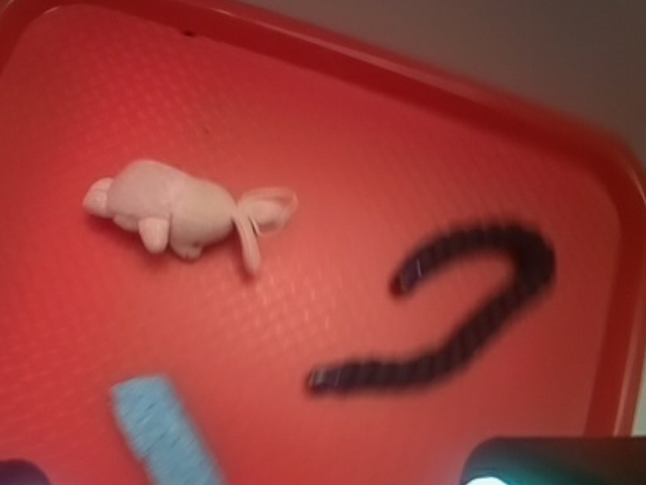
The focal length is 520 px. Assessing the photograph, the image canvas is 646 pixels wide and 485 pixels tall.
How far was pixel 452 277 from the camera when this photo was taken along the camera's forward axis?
30.0cm

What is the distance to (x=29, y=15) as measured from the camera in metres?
0.305

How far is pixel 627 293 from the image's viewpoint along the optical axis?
30.9 cm

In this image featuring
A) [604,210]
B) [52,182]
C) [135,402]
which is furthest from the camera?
[604,210]

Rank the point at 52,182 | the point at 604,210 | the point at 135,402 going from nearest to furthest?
the point at 135,402 → the point at 52,182 → the point at 604,210

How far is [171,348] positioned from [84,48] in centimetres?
19.1

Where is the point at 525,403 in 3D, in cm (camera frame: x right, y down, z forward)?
(10.9, 8.6, 28.6)

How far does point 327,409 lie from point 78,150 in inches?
7.95

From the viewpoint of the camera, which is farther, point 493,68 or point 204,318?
point 493,68

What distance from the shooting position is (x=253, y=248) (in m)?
0.264

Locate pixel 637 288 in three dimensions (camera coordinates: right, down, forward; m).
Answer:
(0.177, 0.025, 0.308)

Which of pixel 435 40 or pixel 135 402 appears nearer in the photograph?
pixel 135 402

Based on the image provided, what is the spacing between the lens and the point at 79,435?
9.62 inches

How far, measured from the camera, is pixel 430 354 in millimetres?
282

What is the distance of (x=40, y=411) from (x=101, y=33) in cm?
22.6

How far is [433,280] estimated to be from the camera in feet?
0.976

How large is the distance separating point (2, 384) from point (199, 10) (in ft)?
0.790

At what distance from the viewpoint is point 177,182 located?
257 mm

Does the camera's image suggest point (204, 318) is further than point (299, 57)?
No

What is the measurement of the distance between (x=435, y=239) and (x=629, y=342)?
4.71 inches

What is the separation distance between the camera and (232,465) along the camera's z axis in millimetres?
252

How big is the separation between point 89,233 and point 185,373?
0.312ft

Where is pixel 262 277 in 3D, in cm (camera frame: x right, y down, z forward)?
(-3.2, 1.8, 28.3)
